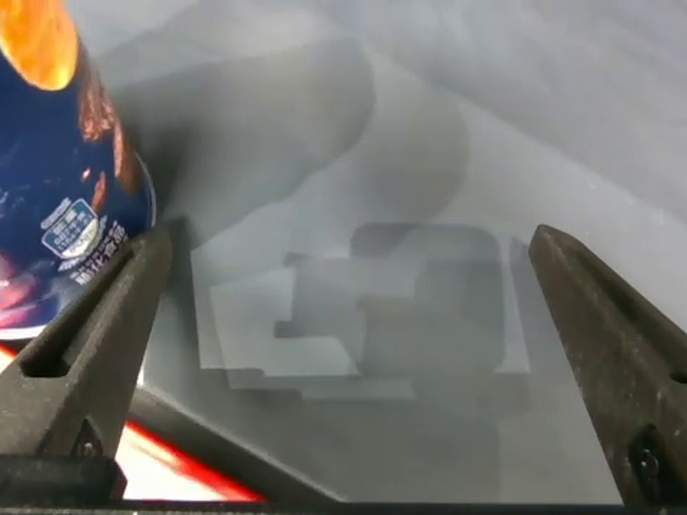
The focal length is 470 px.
Operator: How much distance separates the camera from the spot at [649, 324]? No need to be exact.
Robot: About 9 cm.
Operator: How much distance separates the camera from the spot at [339, 65]? No need to be exact.
Robot: About 16 cm.
Operator: How much distance separates the camera from the spot at [410, 289]? No need to be exact.
Robot: About 14 cm.
Operator: How much distance separates the camera from the spot at [103, 311]? No need to be exact.
Robot: About 9 cm.
Operator: How much distance separates the camera from the spot at [468, 331]? No need to be exact.
Robot: About 14 cm.
Operator: How much distance separates the camera from the spot at [367, 43]? No need to be exact.
Robot: About 16 cm.
